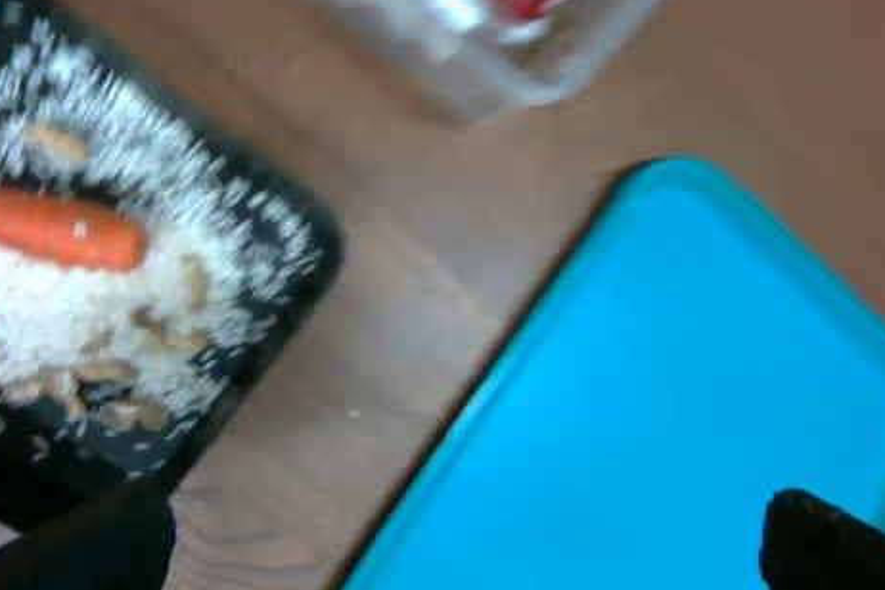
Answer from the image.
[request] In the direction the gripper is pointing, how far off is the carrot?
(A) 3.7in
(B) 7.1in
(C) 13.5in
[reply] (B) 7.1in
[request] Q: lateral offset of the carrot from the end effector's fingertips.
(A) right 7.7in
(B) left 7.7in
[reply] (B) left 7.7in
